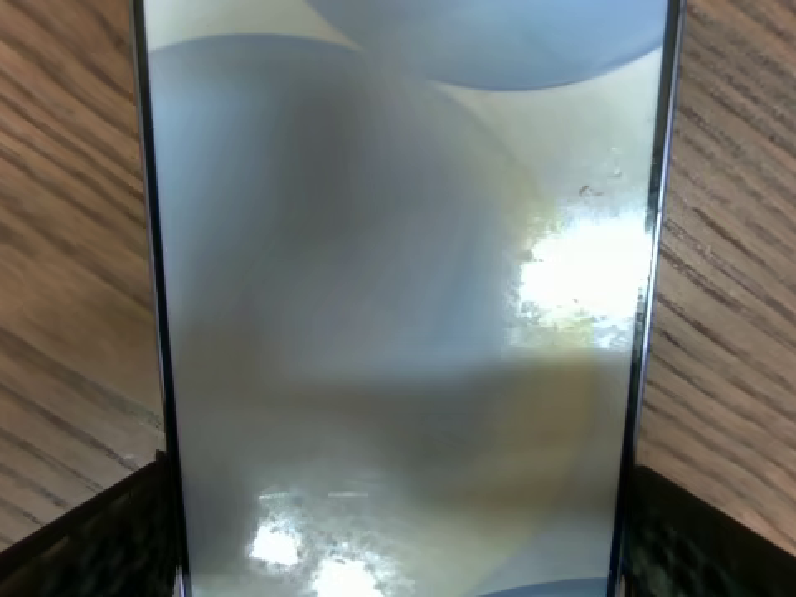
camera view, up or down, to get the fingers pointed at the phone at (407,146)
Answer: up
